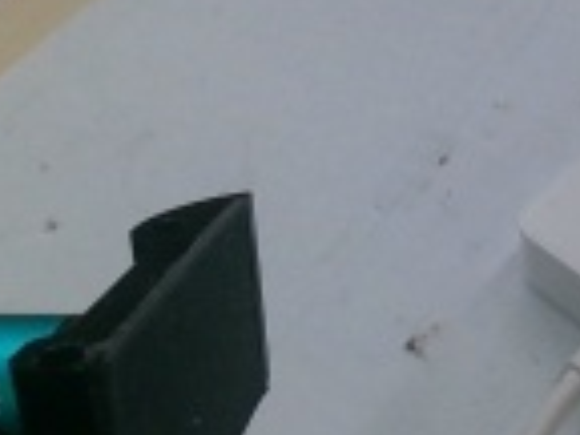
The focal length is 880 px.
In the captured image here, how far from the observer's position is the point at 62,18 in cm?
45.4

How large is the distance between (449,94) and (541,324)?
0.109 meters

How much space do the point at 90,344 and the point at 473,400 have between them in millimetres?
198

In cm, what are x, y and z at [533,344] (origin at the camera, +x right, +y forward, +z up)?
(7.4, 25.9, -3.9)

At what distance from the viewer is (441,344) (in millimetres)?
270

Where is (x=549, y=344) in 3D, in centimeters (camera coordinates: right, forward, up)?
(7.9, 25.7, -3.9)

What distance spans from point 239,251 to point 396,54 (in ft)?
0.881

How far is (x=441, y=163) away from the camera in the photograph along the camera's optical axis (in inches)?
12.38

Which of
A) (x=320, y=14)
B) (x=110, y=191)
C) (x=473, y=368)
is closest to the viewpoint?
(x=473, y=368)

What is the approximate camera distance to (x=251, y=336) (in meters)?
0.106

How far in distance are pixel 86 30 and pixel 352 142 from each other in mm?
157

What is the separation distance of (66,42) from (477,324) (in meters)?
0.247

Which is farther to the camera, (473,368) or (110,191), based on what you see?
(110,191)

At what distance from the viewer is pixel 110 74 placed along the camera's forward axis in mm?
402

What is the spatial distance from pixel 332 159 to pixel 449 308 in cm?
8.2

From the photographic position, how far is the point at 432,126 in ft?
1.071

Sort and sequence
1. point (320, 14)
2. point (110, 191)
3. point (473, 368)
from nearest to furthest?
1. point (473, 368)
2. point (110, 191)
3. point (320, 14)

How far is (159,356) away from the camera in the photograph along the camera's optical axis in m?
0.083

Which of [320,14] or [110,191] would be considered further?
[320,14]

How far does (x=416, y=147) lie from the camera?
0.323 m

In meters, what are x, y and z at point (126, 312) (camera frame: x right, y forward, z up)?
(-0.013, 0.080, -0.008)

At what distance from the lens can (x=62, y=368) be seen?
2.95 inches
